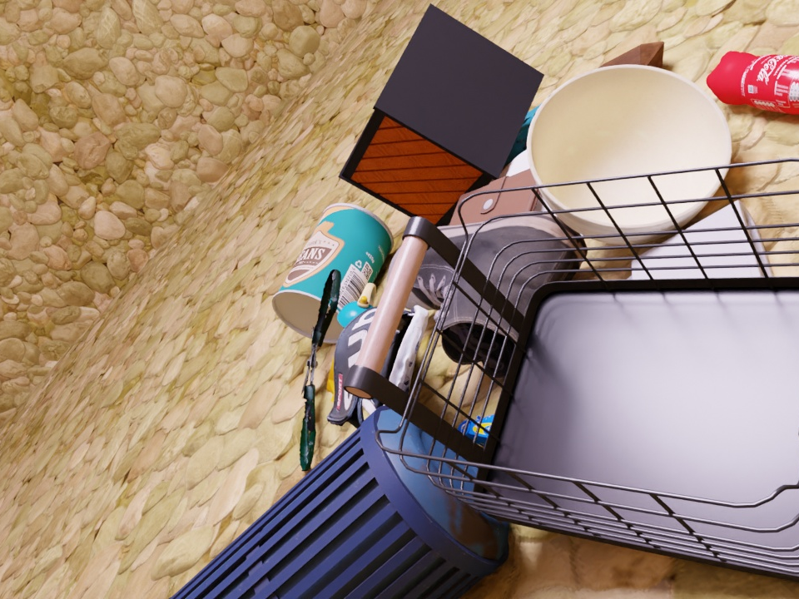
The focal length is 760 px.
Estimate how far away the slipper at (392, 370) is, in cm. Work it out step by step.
Edge pixels: (376, 307), (341, 425)
True span parallel to the image plane: about 10.4 cm
Apparent span = sqrt((376 - 341)^2 + (425 - 307)^2) = 123 px
Distance = focal length * true span / apparent span = 760 * 10.4 / 123 = 64.3 cm
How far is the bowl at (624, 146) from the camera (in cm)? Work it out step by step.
Edge pixels: (527, 150), (731, 150)
True span parallel to the image plane: about 16.1 cm
Apparent span = 731 - 527 = 204 px
Distance = focal length * true span / apparent span = 760 * 16.1 / 204 = 60.0 cm
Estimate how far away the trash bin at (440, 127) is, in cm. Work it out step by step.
Edge pixels: (493, 42), (401, 211)
True span parallel to the image plane: about 21.4 cm
Apparent span = sqrt((493 - 401)^2 + (211 - 42)^2) = 192 px
Distance = focal length * true span / apparent span = 760 * 21.4 / 192 = 84.7 cm
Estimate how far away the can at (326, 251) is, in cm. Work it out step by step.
Edge pixels: (369, 210), (297, 332)
True span parallel to the image plane: about 17.5 cm
Apparent span = sqrt((369 - 297)^2 + (332 - 210)^2) = 142 px
Distance = focal length * true span / apparent span = 760 * 17.5 / 142 = 93.7 cm
